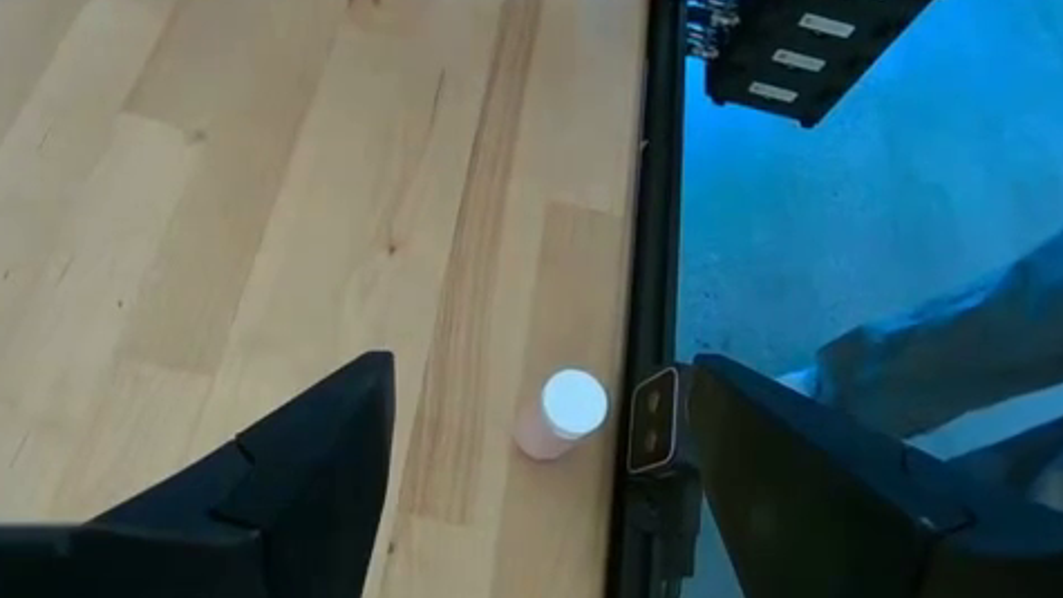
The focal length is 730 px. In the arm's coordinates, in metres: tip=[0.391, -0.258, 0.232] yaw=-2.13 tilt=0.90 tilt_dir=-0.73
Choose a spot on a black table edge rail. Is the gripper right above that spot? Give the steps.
Black table edge rail: pixel (654, 307)
Spot straight below the gripper: (387, 584)
Error right in the image ~ 0.131 m
Error up in the image ~ 0.137 m
Image right, in the arm's axes = (cos(yaw), sin(yaw)) = (cos(-2.13), sin(-2.13)) = (-0.531, -0.848)
Image up, in the arm's axes = (-sin(yaw), cos(yaw)) = (0.848, -0.531)
Move = error right * image right + error up * image up = 0.131 * (-0.531, -0.848) + 0.137 * (0.848, -0.531) = (0.047, -0.184) m
New position = tip + move = (0.391, -0.258) + (0.047, -0.184) = (0.438, -0.442) m
Length of the move = sqrt(0.047**2 + (-0.184)**2) = 0.190 m
Lined up (within 0.02 m)? 0.190 >= 0.02, so no
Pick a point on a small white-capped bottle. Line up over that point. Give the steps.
Small white-capped bottle: pixel (562, 415)
Spot straight below the gripper: (387, 584)
Error right in the image ~ 0.058 m
Error up in the image ~ 0.055 m
Image right, in the arm's axes = (cos(yaw), sin(yaw)) = (cos(-2.13), sin(-2.13)) = (-0.531, -0.848)
Image up, in the arm's axes = (-sin(yaw), cos(yaw)) = (0.848, -0.531)
Move = error right * image right + error up * image up = 0.058 * (-0.531, -0.848) + 0.055 * (0.848, -0.531) = (0.016, -0.078) m
New position = tip + move = (0.391, -0.258) + (0.016, -0.078) = (0.407, -0.336) m
Length of the move = sqrt(0.016**2 + (-0.078)**2) = 0.080 m
Lined up already (within 0.02 m)? 0.080 >= 0.02, so no
